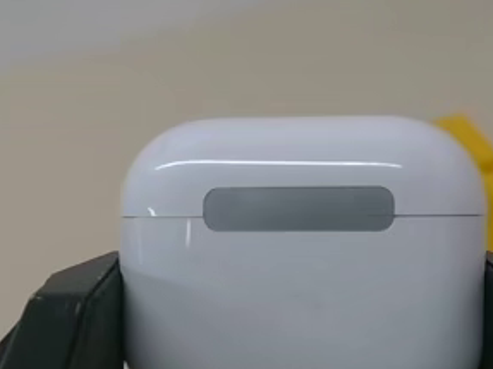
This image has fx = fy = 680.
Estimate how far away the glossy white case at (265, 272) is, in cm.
8.9
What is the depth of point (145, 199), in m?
0.09
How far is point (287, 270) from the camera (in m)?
0.09
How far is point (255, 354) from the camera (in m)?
0.09
